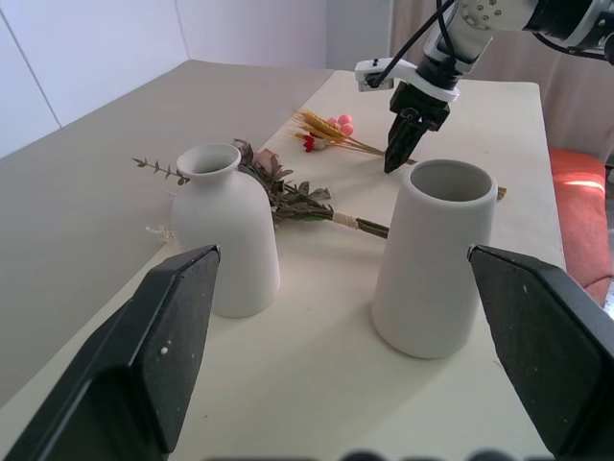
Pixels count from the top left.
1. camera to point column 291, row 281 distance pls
35.3 centimeters
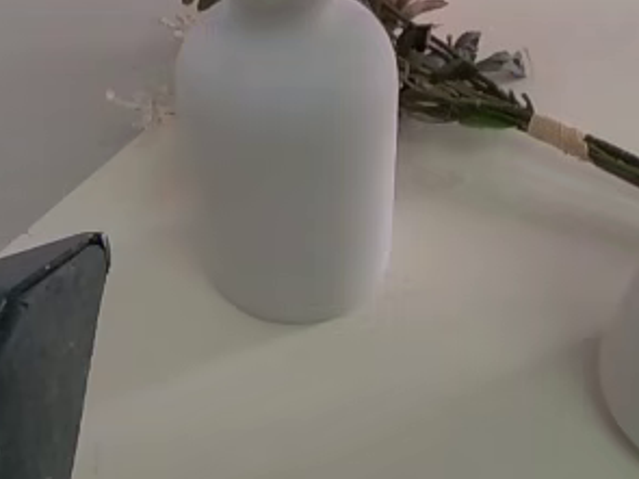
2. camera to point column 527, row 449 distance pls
28.7 centimeters
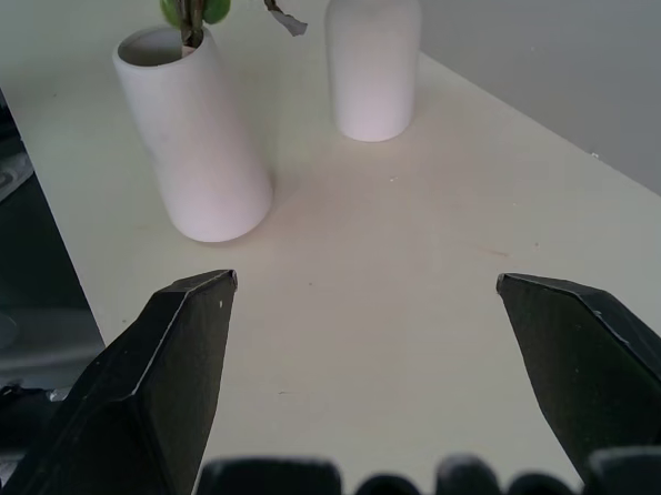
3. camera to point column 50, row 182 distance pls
38.7 centimeters
